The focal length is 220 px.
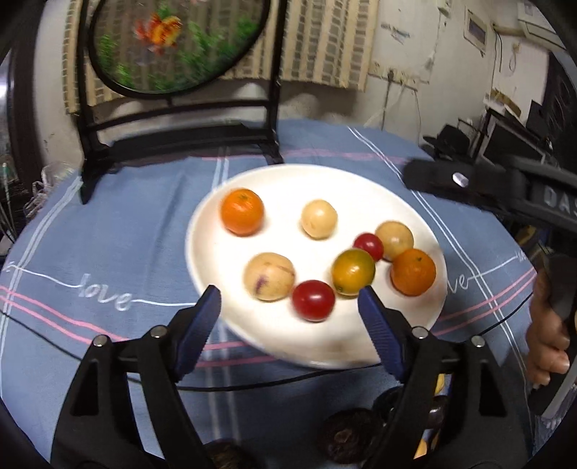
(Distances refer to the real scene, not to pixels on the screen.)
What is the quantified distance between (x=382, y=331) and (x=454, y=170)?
0.085 metres

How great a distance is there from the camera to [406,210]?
25.2cm

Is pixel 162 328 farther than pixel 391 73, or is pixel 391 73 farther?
pixel 391 73

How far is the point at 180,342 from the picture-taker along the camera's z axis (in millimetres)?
66

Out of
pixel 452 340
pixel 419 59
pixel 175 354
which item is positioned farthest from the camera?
pixel 419 59

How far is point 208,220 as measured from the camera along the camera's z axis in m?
0.210

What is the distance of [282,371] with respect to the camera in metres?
0.136

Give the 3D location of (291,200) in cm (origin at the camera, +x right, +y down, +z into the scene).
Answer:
(0.4, -3.5, 27.5)

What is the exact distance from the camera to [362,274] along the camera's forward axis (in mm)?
164

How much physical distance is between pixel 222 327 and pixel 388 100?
1.233 m

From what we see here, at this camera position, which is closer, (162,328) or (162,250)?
(162,328)

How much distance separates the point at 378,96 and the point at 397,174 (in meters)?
0.849

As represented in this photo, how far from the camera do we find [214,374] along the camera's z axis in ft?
0.416

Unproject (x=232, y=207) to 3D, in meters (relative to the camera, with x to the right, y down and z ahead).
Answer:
(-0.053, -0.020, 0.206)

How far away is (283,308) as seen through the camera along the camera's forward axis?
169 millimetres

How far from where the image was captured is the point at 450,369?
2.16 inches

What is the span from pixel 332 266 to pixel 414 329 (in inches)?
4.09

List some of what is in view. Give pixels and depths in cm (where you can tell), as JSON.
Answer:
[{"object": "white plate", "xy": [281, 180], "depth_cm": 28.3}, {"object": "black stand", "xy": [180, 113]}, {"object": "green-yellow citrus", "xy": [352, 271], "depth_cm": 16.4}]
